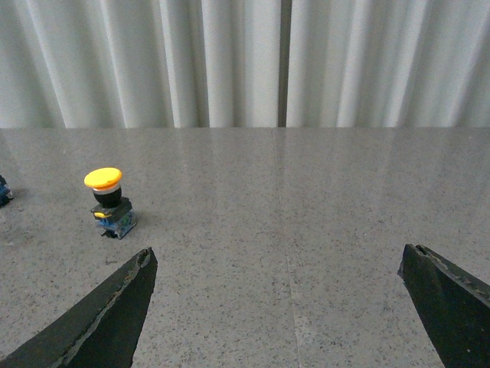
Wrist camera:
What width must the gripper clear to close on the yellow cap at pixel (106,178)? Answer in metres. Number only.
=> 0.037
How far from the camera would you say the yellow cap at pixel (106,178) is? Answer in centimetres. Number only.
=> 32.6
